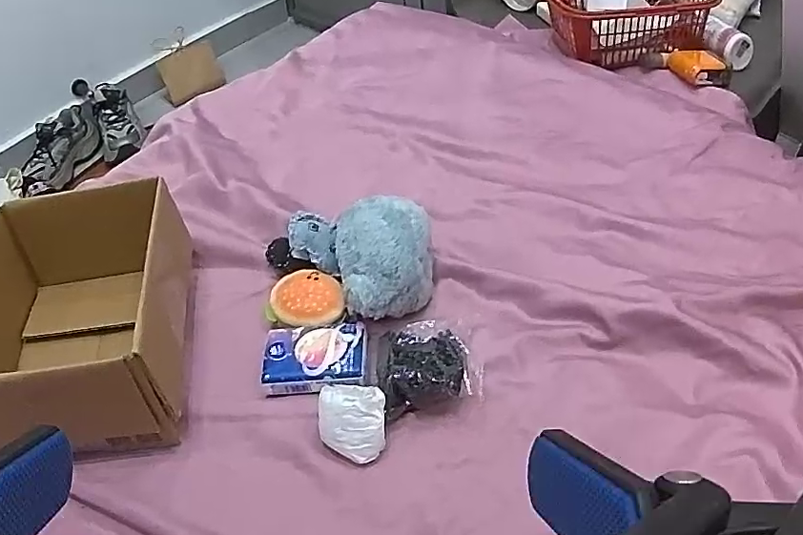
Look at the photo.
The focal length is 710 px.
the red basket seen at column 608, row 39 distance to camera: 0.718 m.
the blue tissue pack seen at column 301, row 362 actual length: 0.072 m.
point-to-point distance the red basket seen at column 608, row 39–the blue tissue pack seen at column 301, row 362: 0.525 m.
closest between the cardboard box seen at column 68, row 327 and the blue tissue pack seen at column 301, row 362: The blue tissue pack.
